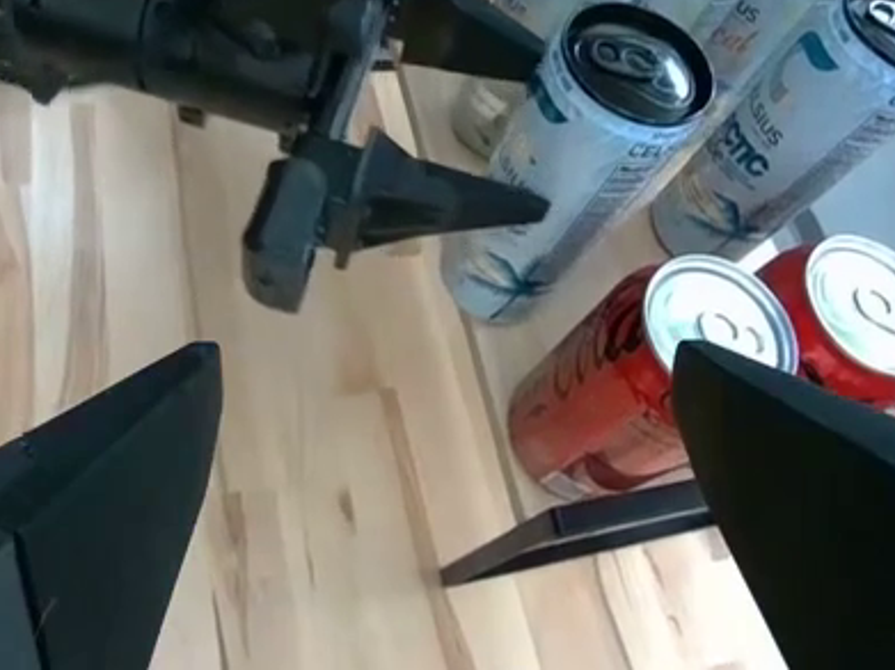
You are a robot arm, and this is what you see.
Question: What sign is the Arctic Vibe can at <619, 90>'s horizontal offset from centre if leftward counts as positive, negative or positive?
A) negative
B) positive
Answer: A) negative

Question: Is the statement 'the Arctic Vibe can at <619, 90> is to the left of the gripper, as the camera sees it' true or false?
A) true
B) false
Answer: B) false

Question: Suppose the red cola can at <859, 300> gets bumped leftward in the photo. Does that move it toward the centre?
A) no
B) yes
Answer: B) yes

Question: With pixel rows counted downward from the top edge, which has the smaller row number, the red cola can at <859, 300> or the Arctic Vibe can at <619, 90>?
A) the Arctic Vibe can
B) the red cola can
Answer: A) the Arctic Vibe can

